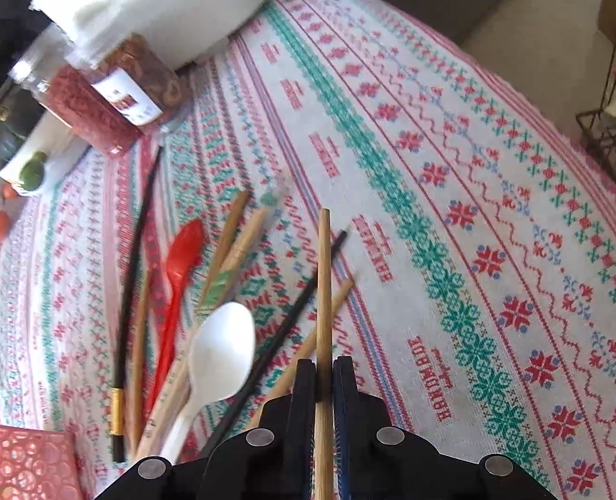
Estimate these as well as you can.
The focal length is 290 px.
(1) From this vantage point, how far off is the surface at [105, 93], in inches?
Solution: 9
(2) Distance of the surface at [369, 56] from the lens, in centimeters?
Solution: 24
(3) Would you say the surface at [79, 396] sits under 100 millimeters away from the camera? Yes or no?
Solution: No
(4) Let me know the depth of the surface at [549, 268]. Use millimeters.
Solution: 136
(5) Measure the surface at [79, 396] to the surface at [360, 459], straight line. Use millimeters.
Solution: 249
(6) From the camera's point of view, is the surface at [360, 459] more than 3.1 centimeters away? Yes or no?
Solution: Yes
